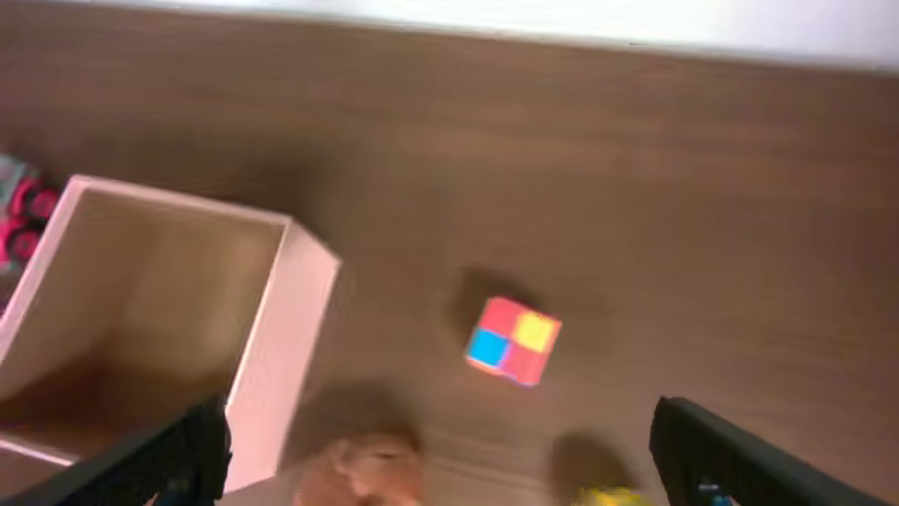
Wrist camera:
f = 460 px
Coming at the colour cube @ <513, 338> from the side opposite the brown toy: is that the left or right in the camera image?
Right.
Which way do you tap the colour cube @ <513, 338>, left or right in this view, to open the gap between it and the brown toy?
Right.
Sweeping a ruler's edge bottom-to-top across the picture, which object does it meet first, the colour cube @ <513, 338> or the brown toy?
The brown toy.
